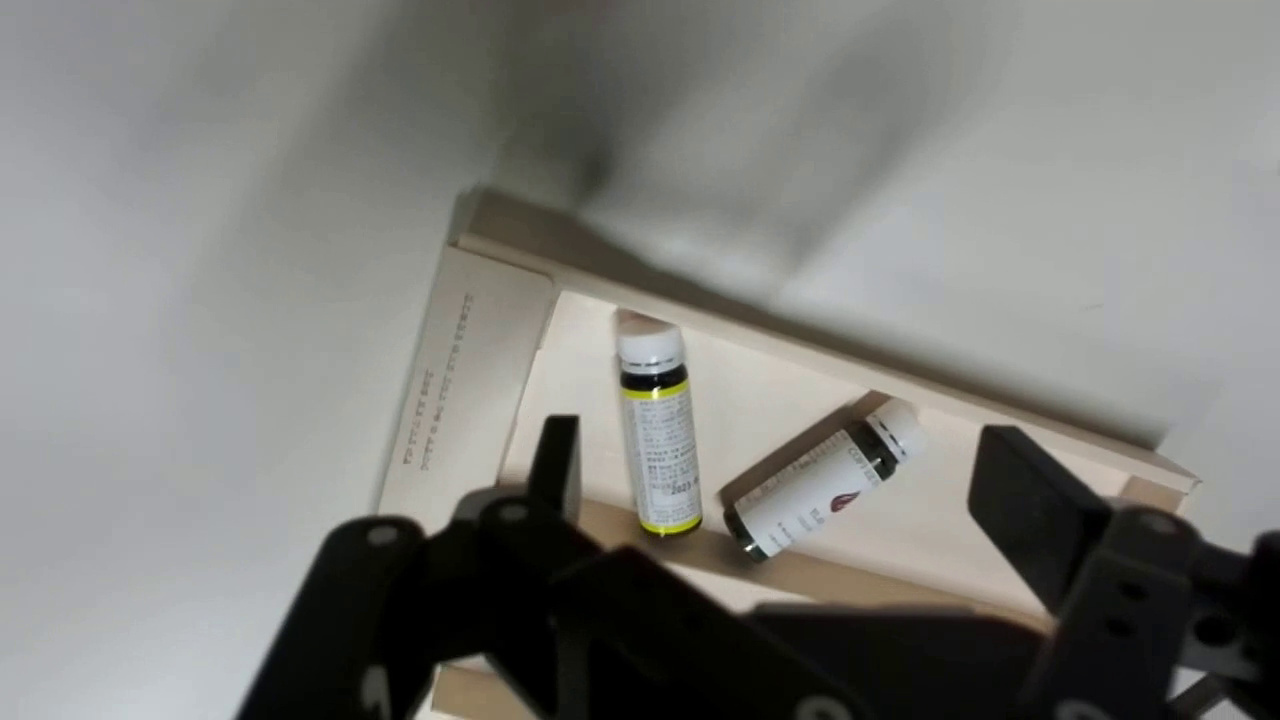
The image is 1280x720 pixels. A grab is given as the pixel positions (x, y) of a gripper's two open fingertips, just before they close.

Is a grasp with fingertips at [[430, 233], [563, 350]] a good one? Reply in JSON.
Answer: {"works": true}

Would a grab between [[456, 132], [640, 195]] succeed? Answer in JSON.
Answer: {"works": false, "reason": "misses"}

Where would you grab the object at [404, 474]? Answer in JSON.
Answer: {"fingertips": [[414, 257], [587, 323]]}

